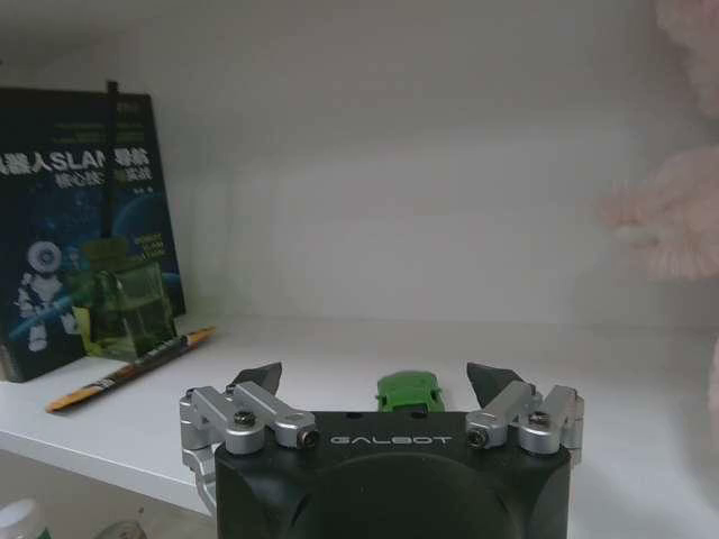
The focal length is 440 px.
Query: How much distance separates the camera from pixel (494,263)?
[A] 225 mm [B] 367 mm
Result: B
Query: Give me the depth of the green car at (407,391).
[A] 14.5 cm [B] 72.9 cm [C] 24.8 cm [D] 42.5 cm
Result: C
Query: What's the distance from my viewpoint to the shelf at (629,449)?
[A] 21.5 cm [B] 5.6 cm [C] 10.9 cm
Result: A
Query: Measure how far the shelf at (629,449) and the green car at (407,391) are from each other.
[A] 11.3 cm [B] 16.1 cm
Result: A
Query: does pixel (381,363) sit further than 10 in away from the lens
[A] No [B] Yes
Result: B
